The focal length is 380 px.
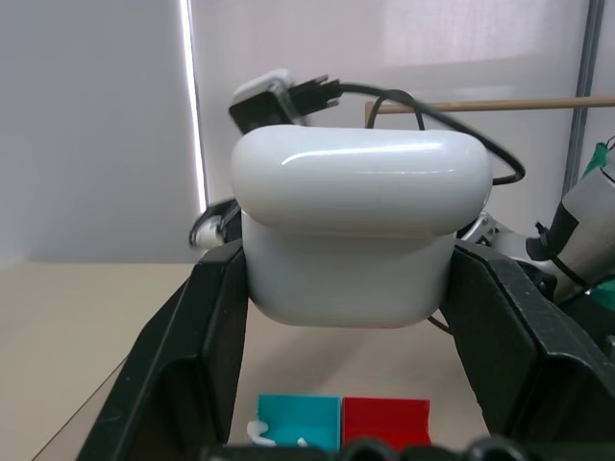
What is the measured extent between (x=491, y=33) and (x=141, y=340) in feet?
3.73

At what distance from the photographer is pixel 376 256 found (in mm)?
84

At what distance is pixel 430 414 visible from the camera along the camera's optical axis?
0.33 m

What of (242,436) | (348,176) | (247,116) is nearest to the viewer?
(348,176)

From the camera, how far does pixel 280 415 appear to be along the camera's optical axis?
12.55 inches

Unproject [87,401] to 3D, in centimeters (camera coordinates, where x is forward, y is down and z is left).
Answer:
(36.2, 16.5, 21.5)

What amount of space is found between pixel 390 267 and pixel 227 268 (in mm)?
36

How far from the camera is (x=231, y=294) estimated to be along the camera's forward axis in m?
0.08

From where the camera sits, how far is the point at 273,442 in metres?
0.30

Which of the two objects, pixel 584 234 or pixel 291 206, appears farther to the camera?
pixel 584 234

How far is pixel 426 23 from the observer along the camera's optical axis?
969 millimetres

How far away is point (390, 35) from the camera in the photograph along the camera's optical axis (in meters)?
0.99

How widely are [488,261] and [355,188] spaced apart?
0.03m

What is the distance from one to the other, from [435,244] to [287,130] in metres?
0.04

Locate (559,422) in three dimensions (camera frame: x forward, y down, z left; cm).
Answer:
(6.2, 3.2, -4.2)

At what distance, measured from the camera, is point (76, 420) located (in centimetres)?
33.9

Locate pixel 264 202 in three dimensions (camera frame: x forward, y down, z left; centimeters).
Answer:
(7.4, -0.6, 0.8)

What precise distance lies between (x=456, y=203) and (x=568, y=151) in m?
1.15

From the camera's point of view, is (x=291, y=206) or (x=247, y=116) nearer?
(x=291, y=206)

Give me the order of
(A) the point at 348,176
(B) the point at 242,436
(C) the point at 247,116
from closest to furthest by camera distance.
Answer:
(A) the point at 348,176 < (C) the point at 247,116 < (B) the point at 242,436

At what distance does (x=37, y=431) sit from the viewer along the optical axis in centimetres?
32.6

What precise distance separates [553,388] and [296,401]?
0.936ft

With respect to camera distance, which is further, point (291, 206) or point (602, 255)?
point (602, 255)
